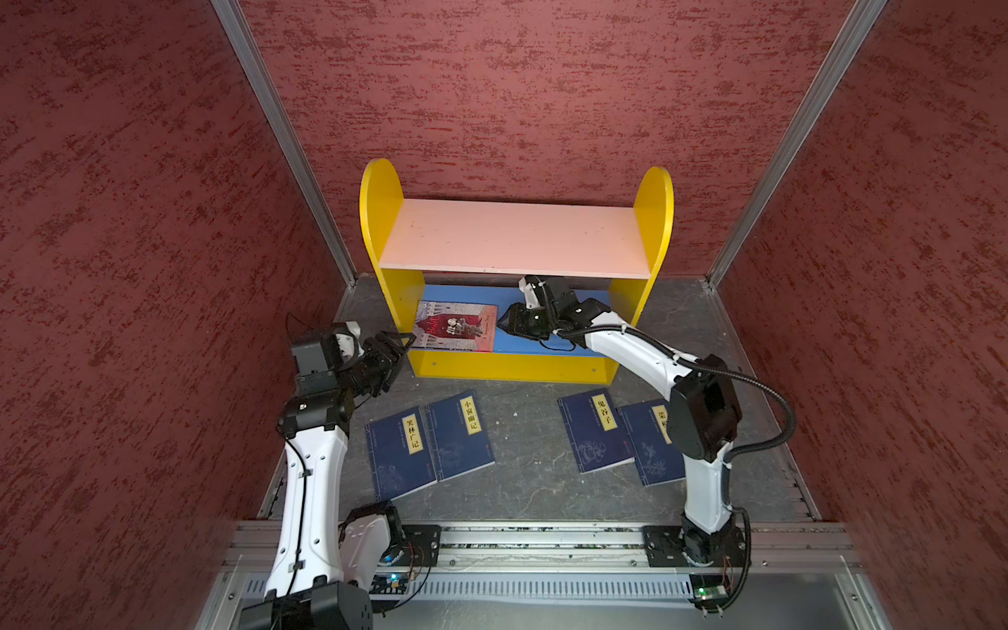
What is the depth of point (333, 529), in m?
0.439
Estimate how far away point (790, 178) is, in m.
0.939
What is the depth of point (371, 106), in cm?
85.7
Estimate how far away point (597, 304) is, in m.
0.676
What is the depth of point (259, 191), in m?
0.829
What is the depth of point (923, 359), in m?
0.631
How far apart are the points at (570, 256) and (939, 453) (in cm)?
67.0
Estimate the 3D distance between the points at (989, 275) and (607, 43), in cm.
72.4
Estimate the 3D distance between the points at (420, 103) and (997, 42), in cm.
95.3
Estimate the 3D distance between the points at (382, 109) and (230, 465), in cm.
81.4
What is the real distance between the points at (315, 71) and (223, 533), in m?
0.951
